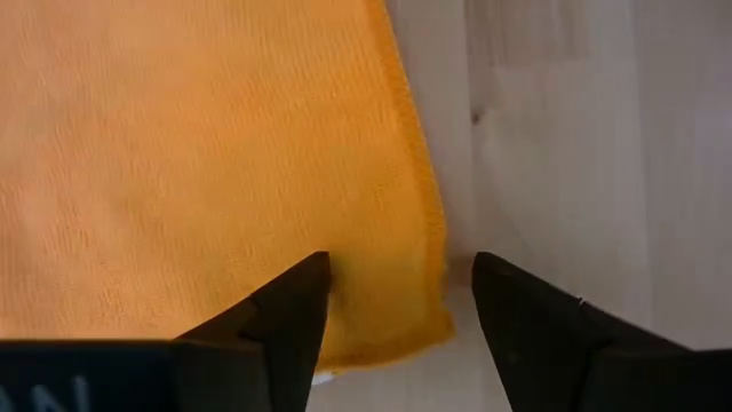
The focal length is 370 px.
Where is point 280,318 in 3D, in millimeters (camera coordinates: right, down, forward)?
(-16, 20, 68)

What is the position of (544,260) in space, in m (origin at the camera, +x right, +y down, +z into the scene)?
(0.052, 0.015, 0.108)

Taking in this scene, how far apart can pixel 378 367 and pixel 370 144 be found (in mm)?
69

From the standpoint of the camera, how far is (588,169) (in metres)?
0.107

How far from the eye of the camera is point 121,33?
0.123 m

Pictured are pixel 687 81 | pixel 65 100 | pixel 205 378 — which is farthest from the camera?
pixel 65 100

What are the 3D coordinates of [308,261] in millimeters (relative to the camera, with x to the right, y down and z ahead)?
(-16, 13, 96)

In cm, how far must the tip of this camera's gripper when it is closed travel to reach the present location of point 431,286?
1.0

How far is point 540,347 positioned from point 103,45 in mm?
158

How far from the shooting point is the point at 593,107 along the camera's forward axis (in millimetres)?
108

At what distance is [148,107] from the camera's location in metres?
0.122

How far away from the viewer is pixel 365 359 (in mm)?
114

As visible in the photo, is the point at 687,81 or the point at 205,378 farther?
the point at 687,81

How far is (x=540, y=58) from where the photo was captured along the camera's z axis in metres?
0.110

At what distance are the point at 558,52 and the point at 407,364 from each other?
0.343 feet

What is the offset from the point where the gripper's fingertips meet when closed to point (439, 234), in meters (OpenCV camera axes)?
(0.011, -0.012, 0.002)

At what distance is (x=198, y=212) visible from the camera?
0.120 m

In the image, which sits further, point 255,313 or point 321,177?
point 321,177

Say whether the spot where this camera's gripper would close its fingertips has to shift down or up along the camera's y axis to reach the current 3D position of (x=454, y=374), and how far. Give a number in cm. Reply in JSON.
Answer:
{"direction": "down", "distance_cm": 3.1}

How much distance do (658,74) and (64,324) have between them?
20.4 cm

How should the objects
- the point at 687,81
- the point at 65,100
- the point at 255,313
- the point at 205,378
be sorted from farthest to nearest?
the point at 65,100 → the point at 687,81 → the point at 255,313 → the point at 205,378

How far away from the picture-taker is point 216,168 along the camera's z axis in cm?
11.9

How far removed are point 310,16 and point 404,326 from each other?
0.101 m

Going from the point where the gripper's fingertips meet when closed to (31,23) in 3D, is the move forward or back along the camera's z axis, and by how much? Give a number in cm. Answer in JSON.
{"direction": "forward", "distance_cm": 1.9}

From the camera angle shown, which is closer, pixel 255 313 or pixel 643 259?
pixel 255 313

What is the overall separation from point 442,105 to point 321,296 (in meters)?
0.069

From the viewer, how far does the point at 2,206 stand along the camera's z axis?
12.8 centimetres
